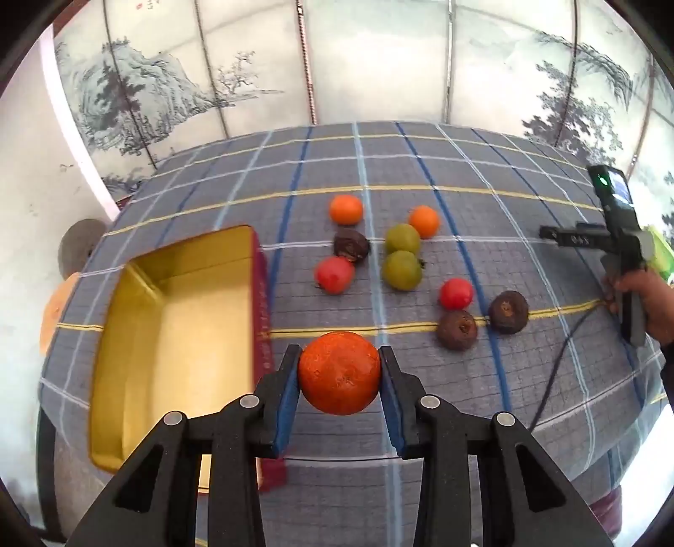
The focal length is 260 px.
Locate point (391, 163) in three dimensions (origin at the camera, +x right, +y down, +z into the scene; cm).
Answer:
(8.9, -20.5, 39.6)

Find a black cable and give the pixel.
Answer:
[559, 358]

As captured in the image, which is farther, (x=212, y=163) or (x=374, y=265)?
(x=212, y=163)

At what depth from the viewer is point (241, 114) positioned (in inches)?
34.91

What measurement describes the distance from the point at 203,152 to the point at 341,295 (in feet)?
1.895

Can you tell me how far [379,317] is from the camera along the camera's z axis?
226mm

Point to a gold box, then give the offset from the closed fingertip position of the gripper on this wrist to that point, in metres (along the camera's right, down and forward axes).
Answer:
(177, 337), offset (-0.165, 0.019, 0.096)

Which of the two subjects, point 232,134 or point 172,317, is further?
point 232,134

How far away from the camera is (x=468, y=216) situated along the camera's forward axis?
0.994 feet

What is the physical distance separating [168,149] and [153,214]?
1.003 m

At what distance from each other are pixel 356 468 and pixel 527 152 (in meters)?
0.719

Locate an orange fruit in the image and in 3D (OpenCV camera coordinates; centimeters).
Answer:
[339, 373], at (0.1, 3.4, 9.7)

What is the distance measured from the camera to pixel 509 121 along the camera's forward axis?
2.236 ft

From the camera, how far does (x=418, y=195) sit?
13.13 inches

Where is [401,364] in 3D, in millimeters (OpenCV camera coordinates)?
(51, 64, 199)

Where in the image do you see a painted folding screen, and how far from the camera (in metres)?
(379, 63), 0.630 metres

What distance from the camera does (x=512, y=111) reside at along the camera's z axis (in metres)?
0.644

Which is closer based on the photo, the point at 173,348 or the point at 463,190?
the point at 173,348

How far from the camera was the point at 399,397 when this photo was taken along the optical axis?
0.081m

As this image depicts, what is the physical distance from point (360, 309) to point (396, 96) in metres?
0.872

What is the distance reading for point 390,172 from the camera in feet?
1.232
